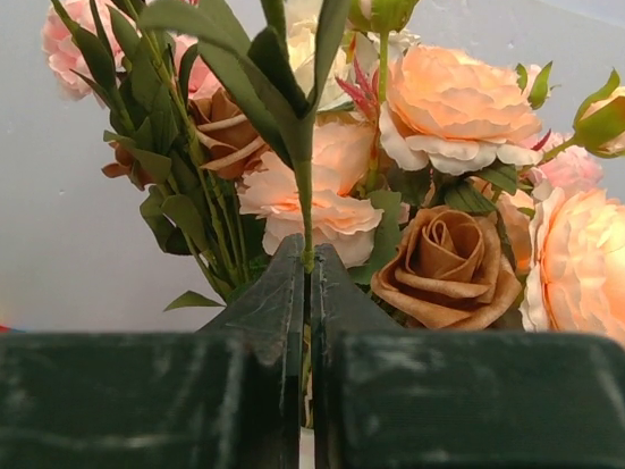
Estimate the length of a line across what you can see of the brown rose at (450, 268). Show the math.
Real size ≈ 4.3 cm
Edges: (402, 235), (509, 308)
Size in pixels = √((509 - 402)² + (308 - 235)²) = 130 px
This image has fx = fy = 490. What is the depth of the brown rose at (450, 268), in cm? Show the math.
Depth = focal length · real size / size in pixels = 490 · 4.3 / 130 = 16.2 cm
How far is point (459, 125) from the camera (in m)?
0.17
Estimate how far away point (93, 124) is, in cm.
55.2
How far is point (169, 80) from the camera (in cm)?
19.3
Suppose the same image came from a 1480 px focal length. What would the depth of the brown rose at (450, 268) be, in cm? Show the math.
Depth = focal length · real size / size in pixels = 1480 · 4.3 / 130 = 49.0 cm
